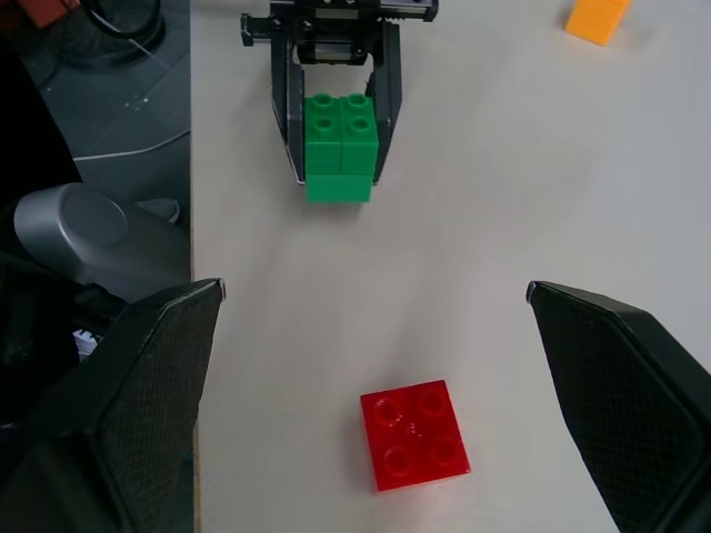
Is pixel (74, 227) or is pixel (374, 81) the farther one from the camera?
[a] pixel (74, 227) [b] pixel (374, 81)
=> [a]
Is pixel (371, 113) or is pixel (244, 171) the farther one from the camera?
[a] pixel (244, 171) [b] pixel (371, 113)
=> [a]
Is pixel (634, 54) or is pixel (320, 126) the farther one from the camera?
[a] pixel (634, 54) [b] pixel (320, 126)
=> [a]
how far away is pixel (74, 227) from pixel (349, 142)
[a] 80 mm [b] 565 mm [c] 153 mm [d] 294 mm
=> [d]
